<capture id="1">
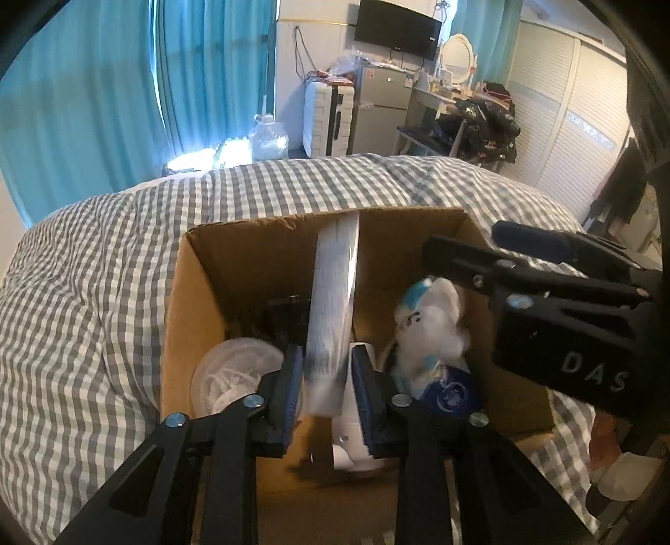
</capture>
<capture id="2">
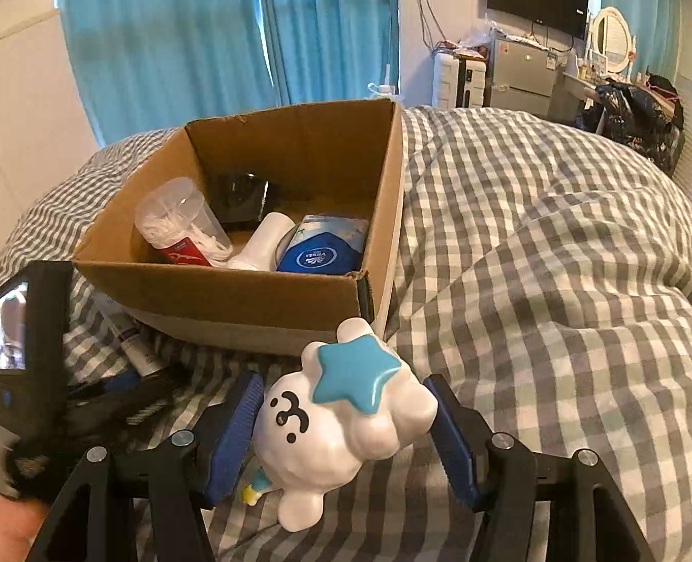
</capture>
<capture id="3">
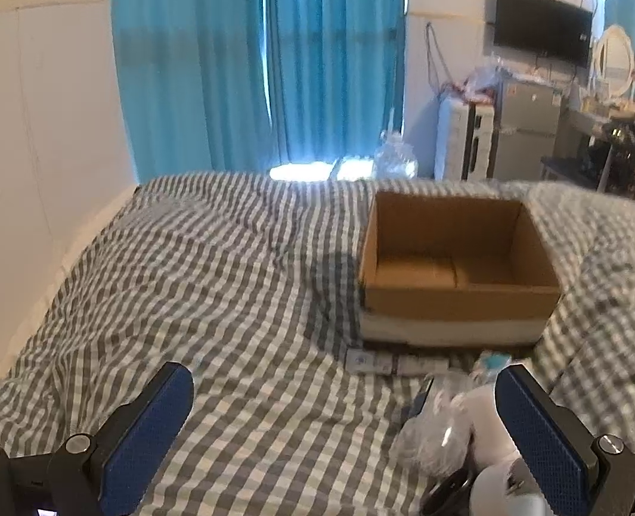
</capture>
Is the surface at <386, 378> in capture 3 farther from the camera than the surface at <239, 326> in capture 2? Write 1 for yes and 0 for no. 1
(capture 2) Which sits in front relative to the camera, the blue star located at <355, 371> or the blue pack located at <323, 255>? blue star
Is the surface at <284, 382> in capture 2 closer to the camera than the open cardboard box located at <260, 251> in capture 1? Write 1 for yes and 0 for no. 1
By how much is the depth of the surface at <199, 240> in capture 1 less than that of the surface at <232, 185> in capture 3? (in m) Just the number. 0.607
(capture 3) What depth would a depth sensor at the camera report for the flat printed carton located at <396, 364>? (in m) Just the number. 0.389
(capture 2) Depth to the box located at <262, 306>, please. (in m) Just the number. 0.145
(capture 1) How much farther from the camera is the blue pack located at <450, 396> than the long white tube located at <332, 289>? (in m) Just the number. 0.024
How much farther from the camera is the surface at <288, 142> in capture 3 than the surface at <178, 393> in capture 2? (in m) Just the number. 2.334
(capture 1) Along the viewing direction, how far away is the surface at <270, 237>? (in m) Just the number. 0.170
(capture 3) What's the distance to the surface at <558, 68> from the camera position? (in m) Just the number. 1.848
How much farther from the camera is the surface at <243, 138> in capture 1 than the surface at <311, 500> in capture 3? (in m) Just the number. 1.463
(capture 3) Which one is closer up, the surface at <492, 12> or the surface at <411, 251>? surface at <411, 251>
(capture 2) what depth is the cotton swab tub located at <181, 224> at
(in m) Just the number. 0.223
